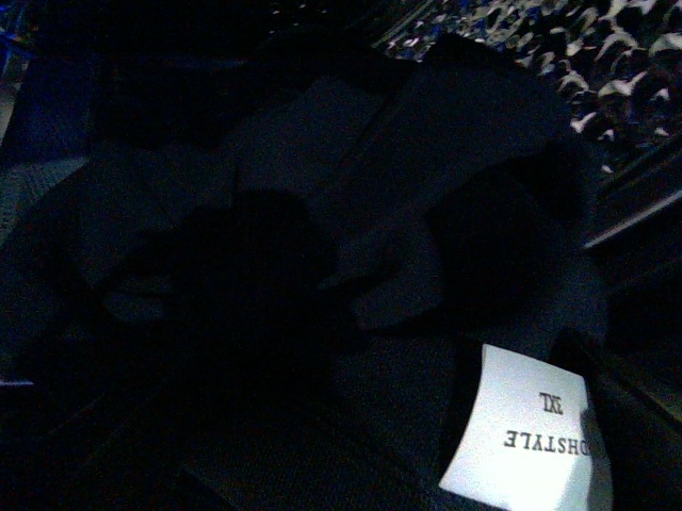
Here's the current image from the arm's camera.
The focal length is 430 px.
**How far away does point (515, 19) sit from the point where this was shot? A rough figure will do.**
About 334 mm

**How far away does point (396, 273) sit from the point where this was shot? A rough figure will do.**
About 122 mm

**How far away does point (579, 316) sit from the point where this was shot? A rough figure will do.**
About 111 mm

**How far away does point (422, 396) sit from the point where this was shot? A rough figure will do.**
About 83 mm

